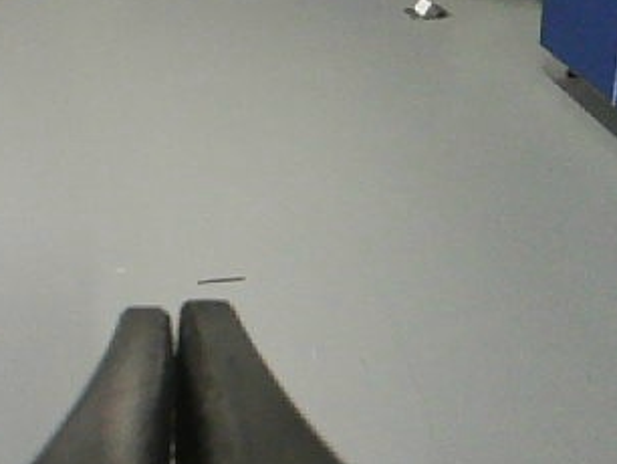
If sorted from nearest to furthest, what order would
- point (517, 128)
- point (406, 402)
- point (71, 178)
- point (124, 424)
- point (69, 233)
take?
point (124, 424) < point (406, 402) < point (69, 233) < point (71, 178) < point (517, 128)

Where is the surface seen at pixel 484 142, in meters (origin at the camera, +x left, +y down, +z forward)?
(-0.395, -0.206, 2.324)

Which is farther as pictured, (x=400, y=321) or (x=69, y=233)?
(x=69, y=233)

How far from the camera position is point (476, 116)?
2.441 m

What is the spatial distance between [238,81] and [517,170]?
81.3 cm

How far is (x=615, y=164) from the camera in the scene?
2215mm

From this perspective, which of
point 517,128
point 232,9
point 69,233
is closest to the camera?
point 69,233

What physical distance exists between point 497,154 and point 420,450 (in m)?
0.942

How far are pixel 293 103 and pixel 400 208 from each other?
57.0cm

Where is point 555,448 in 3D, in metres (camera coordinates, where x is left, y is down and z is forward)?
(-0.340, 0.299, 1.514)

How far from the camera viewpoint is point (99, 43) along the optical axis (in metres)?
2.935

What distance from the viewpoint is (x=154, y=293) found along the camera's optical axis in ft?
6.028

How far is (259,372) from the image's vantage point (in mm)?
99

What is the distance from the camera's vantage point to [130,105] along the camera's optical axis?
2545 mm

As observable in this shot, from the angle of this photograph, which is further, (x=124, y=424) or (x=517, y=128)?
(x=517, y=128)

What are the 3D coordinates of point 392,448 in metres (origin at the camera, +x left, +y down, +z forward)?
(-0.116, 0.308, 1.511)

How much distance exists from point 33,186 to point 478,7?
1.562 metres

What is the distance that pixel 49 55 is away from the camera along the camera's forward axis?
2864 millimetres

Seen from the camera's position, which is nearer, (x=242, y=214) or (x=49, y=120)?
(x=242, y=214)

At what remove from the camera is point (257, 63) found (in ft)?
9.071

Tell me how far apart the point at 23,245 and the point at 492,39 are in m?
1.508

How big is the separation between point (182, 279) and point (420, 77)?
105.5cm

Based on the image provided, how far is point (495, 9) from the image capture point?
120.56 inches
